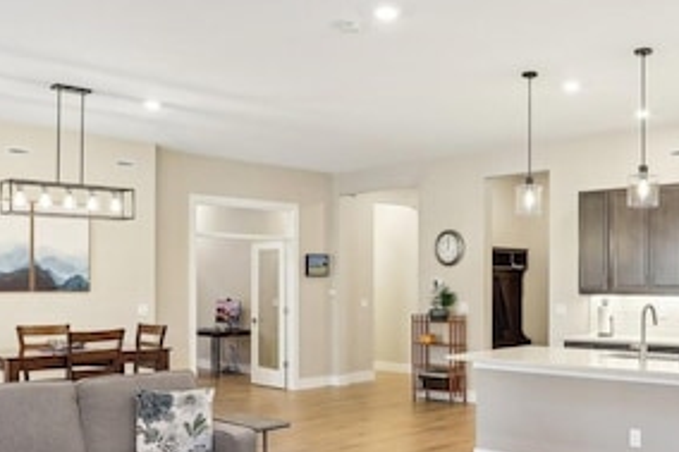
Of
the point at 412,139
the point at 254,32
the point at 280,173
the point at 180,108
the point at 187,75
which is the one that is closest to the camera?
the point at 254,32

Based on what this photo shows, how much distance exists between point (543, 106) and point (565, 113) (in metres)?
0.37

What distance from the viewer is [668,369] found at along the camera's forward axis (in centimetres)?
446

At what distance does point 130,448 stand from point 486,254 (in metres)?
5.70

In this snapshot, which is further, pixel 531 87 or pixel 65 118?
pixel 65 118

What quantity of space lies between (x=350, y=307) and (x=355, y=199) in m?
1.54

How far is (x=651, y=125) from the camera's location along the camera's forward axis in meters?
7.30

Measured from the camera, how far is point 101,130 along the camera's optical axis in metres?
7.90

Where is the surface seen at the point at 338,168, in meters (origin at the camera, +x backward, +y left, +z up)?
(-10.34, -0.01, 0.74)

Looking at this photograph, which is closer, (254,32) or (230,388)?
(254,32)

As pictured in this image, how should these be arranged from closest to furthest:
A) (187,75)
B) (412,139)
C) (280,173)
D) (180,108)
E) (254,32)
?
(254,32), (187,75), (180,108), (412,139), (280,173)

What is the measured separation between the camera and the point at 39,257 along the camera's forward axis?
765 centimetres

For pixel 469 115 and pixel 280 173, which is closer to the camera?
pixel 469 115

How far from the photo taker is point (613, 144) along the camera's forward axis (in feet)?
25.2

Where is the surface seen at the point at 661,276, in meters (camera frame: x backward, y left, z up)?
(-6.91, -3.03, -0.47)

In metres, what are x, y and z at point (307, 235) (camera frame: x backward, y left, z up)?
(-10.52, 0.42, -0.16)

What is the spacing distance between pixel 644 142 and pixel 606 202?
0.72m

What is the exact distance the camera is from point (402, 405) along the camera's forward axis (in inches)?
340

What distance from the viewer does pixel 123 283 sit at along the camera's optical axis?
8.22 m

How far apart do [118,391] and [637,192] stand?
11.1 feet

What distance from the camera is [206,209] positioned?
11.9 metres

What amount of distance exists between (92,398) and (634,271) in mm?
5166

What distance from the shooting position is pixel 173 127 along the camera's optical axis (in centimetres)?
779
